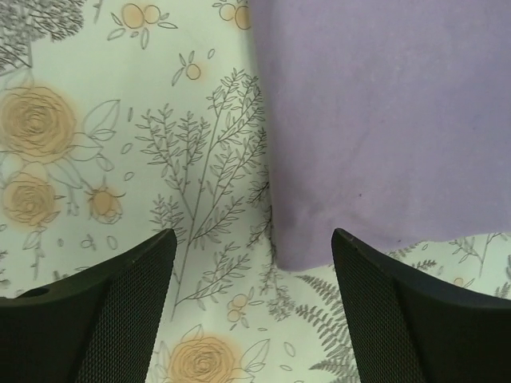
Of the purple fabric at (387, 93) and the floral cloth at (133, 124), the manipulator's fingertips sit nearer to the floral cloth.
